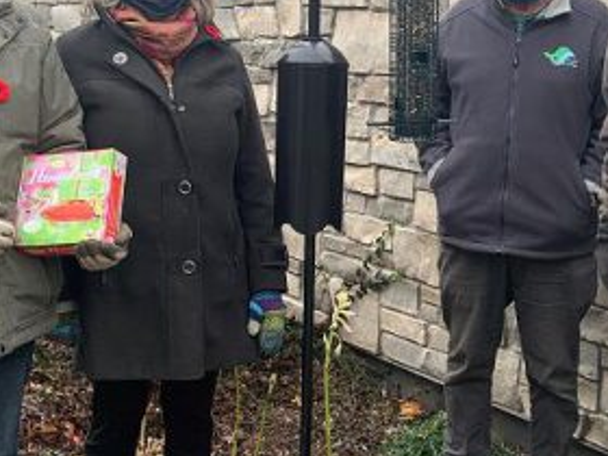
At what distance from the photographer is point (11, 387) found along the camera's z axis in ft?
9.31

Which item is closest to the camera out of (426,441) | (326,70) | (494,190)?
(326,70)

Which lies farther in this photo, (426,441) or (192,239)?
(426,441)

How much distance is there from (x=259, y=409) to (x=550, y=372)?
1624mm

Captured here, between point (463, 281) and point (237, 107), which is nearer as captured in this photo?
point (237, 107)

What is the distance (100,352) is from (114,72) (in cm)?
74

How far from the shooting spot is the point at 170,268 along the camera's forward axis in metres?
2.93

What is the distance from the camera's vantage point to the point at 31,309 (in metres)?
2.75

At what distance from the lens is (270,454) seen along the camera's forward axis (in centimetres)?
440

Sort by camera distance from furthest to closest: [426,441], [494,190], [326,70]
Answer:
1. [426,441]
2. [494,190]
3. [326,70]

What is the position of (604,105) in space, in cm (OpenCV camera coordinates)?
(96, -39, 337)

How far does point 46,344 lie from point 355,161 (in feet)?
6.03

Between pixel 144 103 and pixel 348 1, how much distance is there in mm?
2508

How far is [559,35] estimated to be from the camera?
340 centimetres

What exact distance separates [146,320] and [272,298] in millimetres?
373

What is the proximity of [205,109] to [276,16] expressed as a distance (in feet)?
9.79

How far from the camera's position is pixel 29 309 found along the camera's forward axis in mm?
2745

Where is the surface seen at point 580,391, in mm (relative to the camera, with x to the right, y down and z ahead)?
(1053, 623, 4044)

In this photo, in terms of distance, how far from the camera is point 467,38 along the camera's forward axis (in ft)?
11.7

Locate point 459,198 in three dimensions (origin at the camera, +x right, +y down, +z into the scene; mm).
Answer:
(518, -98, 3562)

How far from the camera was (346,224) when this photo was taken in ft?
17.7

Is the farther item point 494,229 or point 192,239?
point 494,229

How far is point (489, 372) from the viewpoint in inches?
147
